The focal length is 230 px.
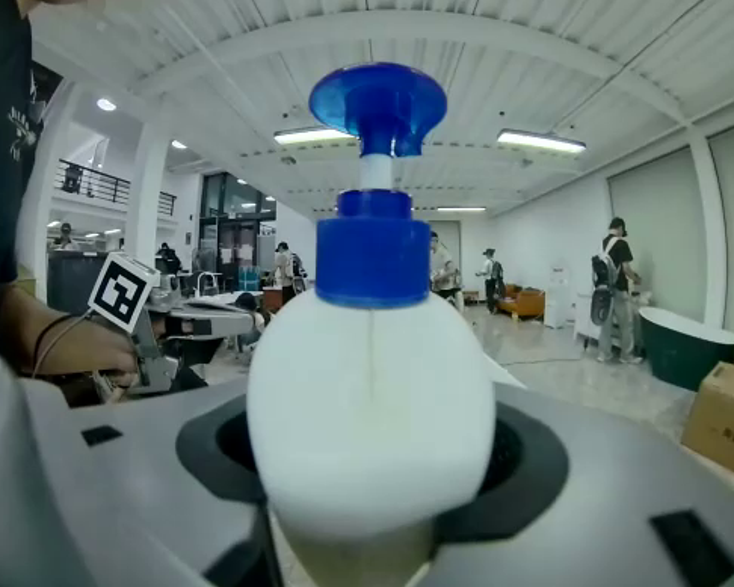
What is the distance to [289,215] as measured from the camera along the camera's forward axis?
20.425 feet

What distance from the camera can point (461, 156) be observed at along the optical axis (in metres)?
2.665

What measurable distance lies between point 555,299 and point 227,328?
189.49 inches

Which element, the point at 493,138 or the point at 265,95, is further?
the point at 493,138

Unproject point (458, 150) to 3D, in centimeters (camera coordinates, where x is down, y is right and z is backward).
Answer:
(-195.6, 128.2, -264.8)

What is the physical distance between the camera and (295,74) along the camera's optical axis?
1.404 metres

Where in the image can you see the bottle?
(372,390)

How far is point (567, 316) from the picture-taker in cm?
338.1

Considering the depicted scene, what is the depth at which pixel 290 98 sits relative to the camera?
1.729 meters

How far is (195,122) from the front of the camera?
6.019 feet

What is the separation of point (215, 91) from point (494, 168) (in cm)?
415.2

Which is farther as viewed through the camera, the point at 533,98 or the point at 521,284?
the point at 521,284

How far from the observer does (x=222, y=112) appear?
1762 millimetres

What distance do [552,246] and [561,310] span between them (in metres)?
1.270

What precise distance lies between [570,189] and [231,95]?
17.151 ft

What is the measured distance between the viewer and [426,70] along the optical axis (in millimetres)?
1369

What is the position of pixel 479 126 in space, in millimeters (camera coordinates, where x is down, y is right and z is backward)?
(-1972, 1371, -2127)
